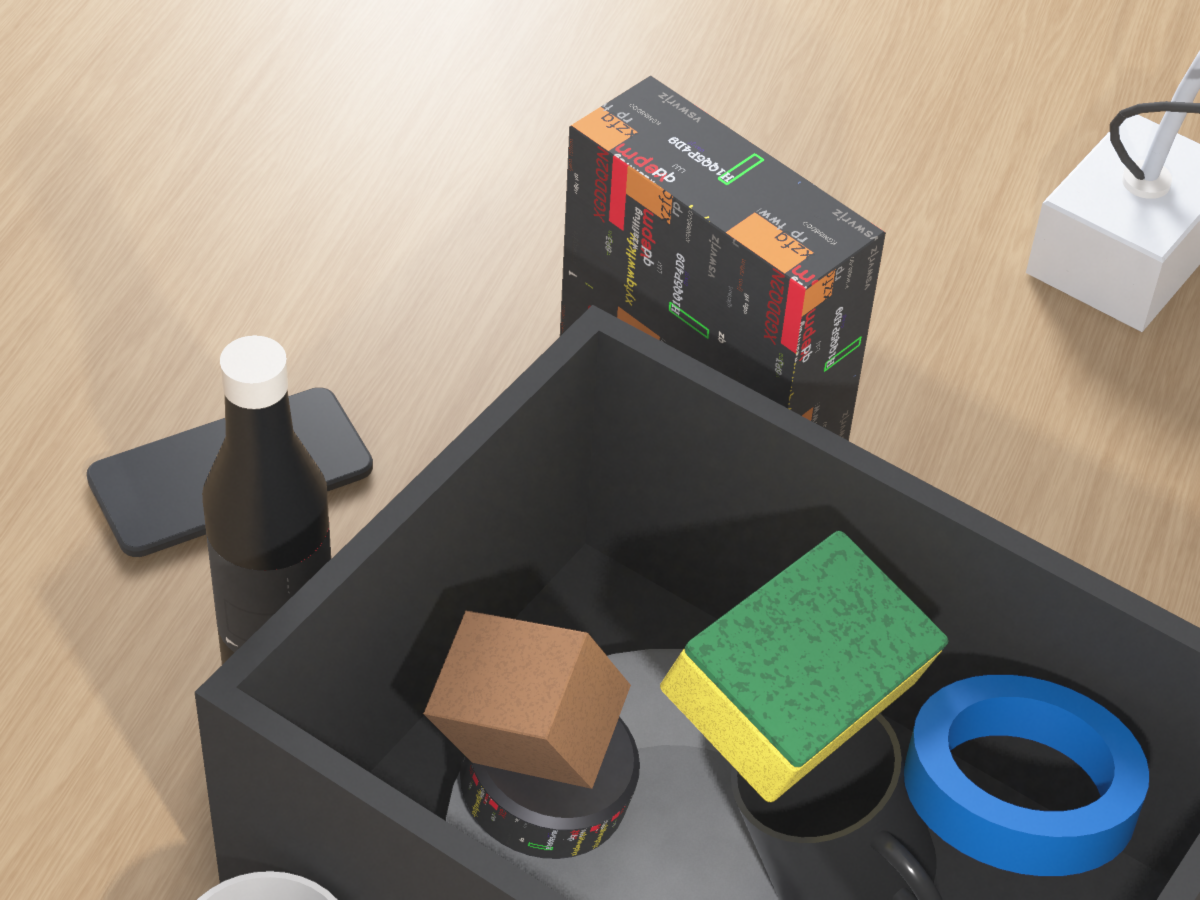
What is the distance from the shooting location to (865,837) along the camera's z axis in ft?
3.674

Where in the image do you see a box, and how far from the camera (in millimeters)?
(718, 252), 1258 millimeters

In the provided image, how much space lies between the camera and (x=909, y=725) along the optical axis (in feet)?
4.210

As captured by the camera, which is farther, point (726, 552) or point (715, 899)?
point (726, 552)

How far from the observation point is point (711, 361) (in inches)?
51.75

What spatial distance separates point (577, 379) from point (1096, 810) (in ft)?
1.103

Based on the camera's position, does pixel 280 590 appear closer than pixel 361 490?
Yes

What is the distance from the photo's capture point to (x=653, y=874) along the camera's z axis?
1.216m

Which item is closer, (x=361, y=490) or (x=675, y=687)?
(x=675, y=687)

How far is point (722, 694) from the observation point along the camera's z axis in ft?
3.573

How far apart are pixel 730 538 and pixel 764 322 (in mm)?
113

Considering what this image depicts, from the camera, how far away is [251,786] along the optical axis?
1103 mm

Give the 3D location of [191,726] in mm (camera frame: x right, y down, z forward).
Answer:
(-210, 142, 1270)

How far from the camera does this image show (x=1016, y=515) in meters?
1.390

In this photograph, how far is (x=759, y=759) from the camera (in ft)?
3.577

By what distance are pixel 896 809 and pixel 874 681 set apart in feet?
0.207

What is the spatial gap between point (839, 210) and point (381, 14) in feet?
1.673

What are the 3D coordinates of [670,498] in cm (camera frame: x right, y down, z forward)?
(3.7, 2.5, 128.6)
